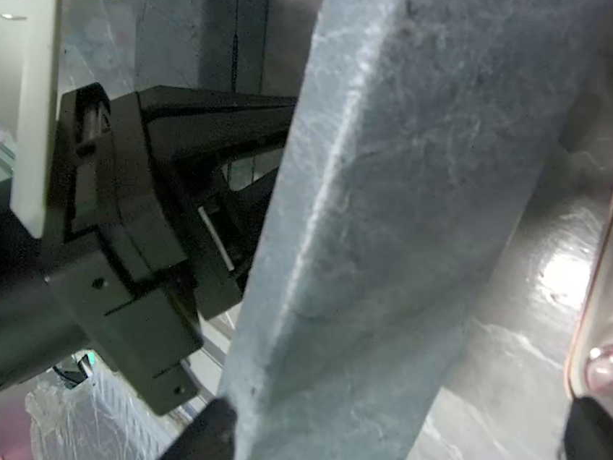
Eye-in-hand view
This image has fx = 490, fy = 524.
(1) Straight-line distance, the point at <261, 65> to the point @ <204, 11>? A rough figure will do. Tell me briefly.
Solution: Estimated: 4 centimeters.
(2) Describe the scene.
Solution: A large grey, marbled-looking block or beam with a scuffed surface runs diagonally through the middle of the view. To its left is a black mechanical device with angular parts, and clear plastic can be seen at the lower left. On the right is a shiny grey surface with light veining, along with part of a pale object with a reddish-brown edge.
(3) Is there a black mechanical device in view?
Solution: Yes, a black mechanical device with angular parts is on the left.
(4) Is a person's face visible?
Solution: No, there is no face visible in the photo.
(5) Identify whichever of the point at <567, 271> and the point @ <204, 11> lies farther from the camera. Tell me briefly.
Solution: The point @ <204, 11>, by depth.
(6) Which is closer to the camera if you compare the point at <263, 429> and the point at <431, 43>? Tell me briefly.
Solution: The point at <431, 43>, by the look of it.
